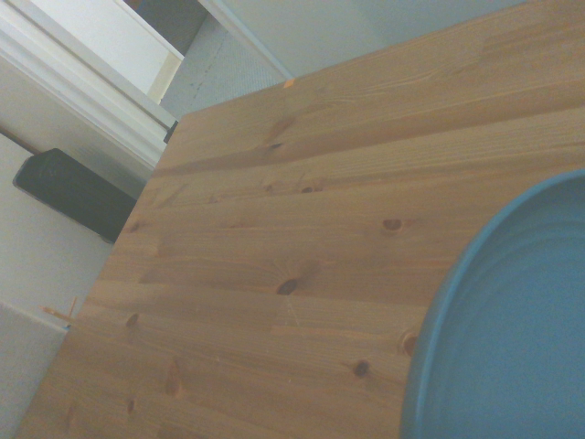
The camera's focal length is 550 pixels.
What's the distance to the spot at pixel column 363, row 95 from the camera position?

The spot at pixel column 363, row 95 lies at roughly 72.1 cm from the camera.

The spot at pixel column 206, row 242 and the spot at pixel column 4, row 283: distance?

The distance from the spot at pixel column 206, row 242 to the spot at pixel column 4, row 283 is 170.1 cm.

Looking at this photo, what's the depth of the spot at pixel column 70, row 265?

The distance between the lens and the spot at pixel column 70, row 265 is 238.3 cm.

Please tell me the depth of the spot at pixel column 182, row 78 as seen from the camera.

The z-distance from the camera to the spot at pixel column 182, row 78 is 352.4 cm.

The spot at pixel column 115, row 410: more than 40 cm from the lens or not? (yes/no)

yes

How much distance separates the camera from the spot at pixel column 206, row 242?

From the viewpoint of this photo, the spot at pixel column 206, row 242 is 78.7 cm away.

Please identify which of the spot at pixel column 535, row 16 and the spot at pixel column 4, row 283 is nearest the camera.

Looking at the spot at pixel column 535, row 16 and the spot at pixel column 4, row 283, what sits nearer the lens is the spot at pixel column 535, row 16.

